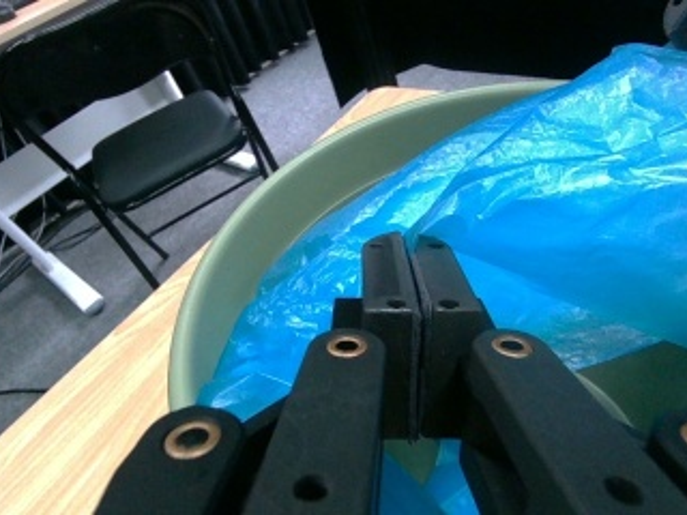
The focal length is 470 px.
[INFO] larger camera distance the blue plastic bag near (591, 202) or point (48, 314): point (48, 314)
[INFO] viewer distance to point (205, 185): 178cm
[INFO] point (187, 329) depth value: 16cm
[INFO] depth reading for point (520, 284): 12cm
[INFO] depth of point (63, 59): 86cm
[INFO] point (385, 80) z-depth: 153cm
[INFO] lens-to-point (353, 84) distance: 156cm
